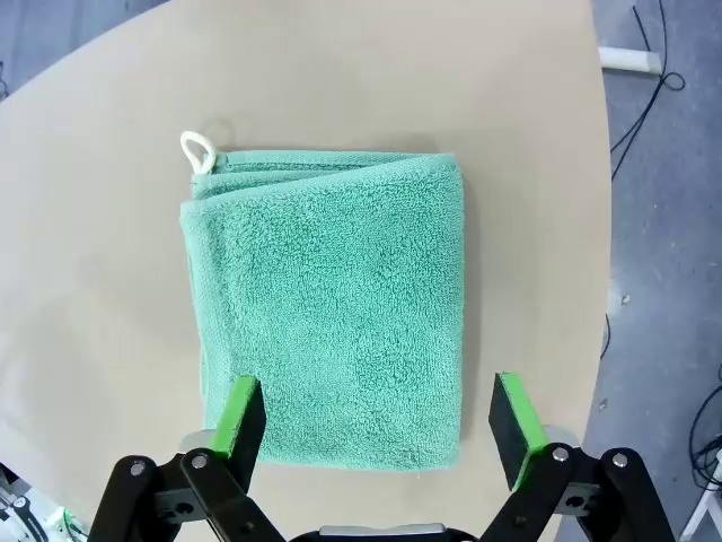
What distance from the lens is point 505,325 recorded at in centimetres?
22.1

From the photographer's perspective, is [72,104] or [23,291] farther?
[23,291]

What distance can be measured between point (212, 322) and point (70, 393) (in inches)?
10.44

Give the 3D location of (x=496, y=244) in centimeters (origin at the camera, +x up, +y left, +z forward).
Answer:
(1.7, -7.2, 21.3)

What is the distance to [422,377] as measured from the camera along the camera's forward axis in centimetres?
20.9

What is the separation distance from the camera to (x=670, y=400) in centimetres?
96.9

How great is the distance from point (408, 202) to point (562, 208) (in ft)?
0.28

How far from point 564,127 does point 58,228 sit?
0.40m

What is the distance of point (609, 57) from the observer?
0.81 metres

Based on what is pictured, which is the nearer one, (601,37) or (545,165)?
(545,165)

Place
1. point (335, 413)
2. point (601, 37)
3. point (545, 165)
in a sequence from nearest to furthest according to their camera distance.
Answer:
point (545, 165), point (335, 413), point (601, 37)

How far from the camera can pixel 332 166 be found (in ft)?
0.74

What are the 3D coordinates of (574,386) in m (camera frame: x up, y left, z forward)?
(-0.066, -0.127, 0.218)

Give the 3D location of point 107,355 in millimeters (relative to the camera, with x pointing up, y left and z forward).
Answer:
(-70, 229, 315)

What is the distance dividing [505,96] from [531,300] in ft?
0.37

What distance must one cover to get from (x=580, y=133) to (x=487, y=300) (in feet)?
0.35

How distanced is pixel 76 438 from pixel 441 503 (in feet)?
1.35

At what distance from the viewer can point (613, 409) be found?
1.03 m

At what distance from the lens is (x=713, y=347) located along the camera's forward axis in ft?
2.95

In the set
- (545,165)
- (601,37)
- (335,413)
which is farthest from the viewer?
(601,37)

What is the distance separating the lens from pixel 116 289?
0.960 feet

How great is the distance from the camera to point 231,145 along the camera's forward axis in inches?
9.43

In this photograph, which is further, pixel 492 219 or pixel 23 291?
pixel 23 291
